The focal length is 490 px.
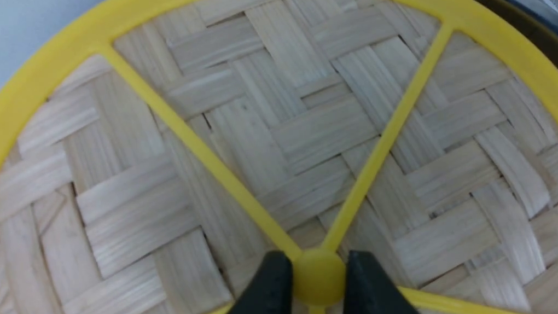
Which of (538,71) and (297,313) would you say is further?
(538,71)

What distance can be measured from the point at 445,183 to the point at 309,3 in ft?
0.250

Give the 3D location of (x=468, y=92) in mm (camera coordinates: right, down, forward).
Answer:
(62, -21, 159)

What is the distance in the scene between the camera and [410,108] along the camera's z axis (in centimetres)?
15.5

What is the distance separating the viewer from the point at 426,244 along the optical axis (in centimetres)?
13.7

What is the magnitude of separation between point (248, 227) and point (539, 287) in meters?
0.082

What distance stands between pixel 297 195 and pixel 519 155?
70 millimetres

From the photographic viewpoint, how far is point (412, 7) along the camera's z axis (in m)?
0.170

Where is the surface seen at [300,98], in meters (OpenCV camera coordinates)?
(0.007, -0.018, 0.156)

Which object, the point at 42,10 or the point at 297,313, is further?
the point at 42,10

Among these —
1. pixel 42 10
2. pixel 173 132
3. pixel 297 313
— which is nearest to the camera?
pixel 297 313

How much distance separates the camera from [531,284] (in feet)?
0.435

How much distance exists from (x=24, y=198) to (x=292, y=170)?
0.078 meters

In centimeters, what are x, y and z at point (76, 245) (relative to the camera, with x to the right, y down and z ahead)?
(-5.6, 2.5, 14.1)

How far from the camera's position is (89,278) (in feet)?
0.452

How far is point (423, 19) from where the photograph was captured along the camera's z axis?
16.8cm

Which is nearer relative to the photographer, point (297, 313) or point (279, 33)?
point (297, 313)

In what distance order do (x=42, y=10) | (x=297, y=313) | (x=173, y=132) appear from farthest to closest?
(x=42, y=10)
(x=173, y=132)
(x=297, y=313)

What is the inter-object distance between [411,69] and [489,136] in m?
0.033

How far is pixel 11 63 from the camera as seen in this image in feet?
0.740

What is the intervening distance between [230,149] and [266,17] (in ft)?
0.162

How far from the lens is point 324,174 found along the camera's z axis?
0.147 metres

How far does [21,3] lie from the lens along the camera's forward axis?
204 millimetres
